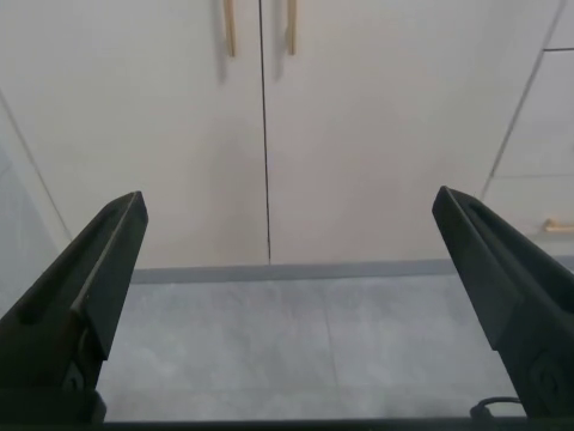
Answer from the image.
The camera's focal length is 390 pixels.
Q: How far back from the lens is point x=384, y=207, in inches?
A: Roughly 31.4 in from the viewpoint.
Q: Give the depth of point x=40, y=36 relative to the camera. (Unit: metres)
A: That's 0.524 m.
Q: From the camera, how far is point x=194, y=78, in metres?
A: Looks like 0.587 m.
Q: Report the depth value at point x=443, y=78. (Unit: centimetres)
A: Roughly 62.4 cm.
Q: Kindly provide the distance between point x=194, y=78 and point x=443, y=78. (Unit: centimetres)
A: Looks like 38.6 cm.
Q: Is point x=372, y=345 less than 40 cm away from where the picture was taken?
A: no
